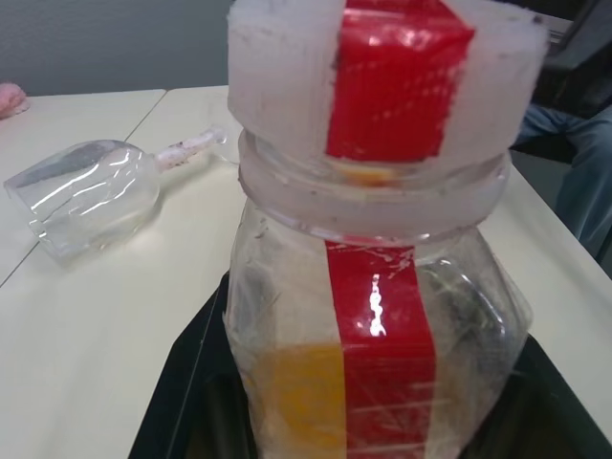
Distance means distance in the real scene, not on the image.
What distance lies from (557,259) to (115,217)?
299 mm

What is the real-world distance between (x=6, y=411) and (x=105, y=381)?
4.6 centimetres

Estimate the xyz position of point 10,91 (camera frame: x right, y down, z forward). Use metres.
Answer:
(-0.405, -0.192, 0.501)

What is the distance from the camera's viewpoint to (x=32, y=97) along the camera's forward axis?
56.0cm

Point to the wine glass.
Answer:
(90,191)

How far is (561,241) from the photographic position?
254mm

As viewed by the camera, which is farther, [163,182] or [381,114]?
[163,182]

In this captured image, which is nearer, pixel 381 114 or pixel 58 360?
pixel 381 114

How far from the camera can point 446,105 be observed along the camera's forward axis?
0.078m

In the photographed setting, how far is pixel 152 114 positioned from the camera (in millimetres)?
465

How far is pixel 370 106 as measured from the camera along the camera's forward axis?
0.077 m

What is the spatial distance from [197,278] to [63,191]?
104 millimetres

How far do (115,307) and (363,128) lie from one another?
21.0 cm

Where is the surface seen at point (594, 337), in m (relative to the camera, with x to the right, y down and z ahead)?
(0.150, 0.055, 0.198)

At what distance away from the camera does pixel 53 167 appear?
0.245 metres

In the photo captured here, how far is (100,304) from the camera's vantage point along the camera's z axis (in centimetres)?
23.1

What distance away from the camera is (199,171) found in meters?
0.343
